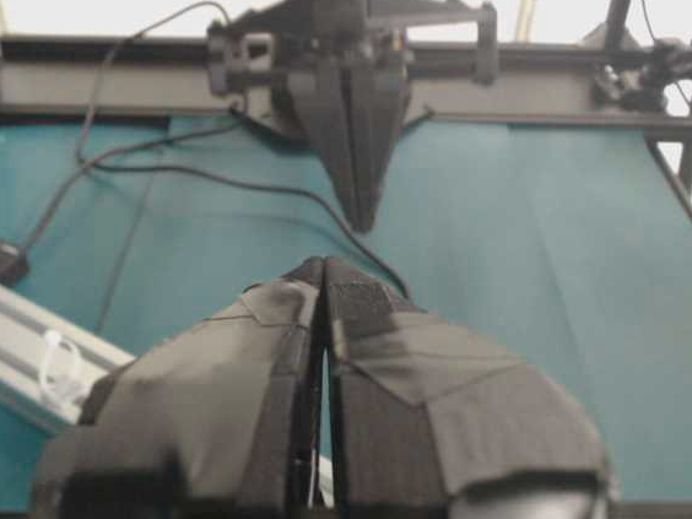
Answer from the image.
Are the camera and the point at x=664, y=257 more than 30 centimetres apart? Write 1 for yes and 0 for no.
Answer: 1
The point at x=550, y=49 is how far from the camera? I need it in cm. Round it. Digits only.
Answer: 90
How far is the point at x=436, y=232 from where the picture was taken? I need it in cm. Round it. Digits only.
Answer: 64
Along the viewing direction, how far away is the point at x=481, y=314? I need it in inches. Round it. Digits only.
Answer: 22
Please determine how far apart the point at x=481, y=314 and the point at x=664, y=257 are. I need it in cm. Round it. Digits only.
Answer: 17
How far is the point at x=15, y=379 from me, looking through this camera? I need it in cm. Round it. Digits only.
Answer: 47
